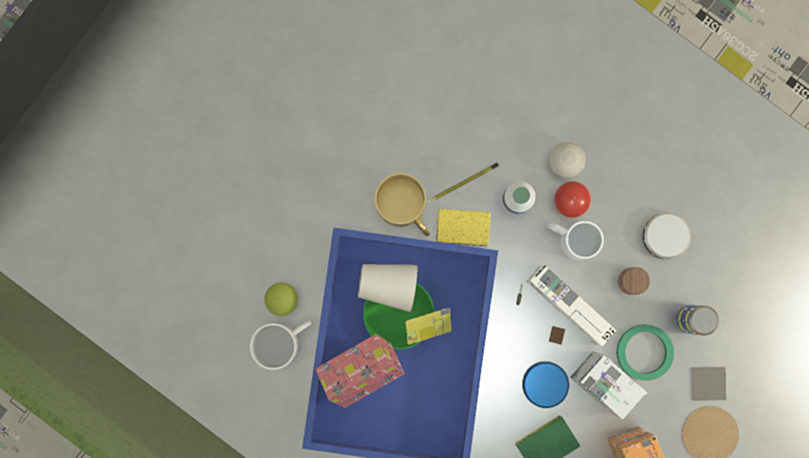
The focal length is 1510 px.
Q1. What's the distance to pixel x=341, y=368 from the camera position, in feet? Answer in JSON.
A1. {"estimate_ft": 8.8}

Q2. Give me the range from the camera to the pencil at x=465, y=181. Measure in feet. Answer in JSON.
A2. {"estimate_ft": 9.2}

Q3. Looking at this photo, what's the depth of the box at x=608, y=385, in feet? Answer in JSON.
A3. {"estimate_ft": 8.6}

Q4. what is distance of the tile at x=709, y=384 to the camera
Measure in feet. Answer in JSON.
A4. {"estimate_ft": 9.1}

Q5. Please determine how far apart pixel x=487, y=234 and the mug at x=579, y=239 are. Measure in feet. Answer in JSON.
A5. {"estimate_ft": 0.6}

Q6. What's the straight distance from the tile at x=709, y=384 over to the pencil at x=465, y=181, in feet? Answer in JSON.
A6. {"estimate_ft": 1.9}

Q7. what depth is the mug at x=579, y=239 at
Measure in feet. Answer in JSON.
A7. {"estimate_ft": 9.2}

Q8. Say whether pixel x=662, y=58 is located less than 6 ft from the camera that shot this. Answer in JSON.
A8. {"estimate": false}

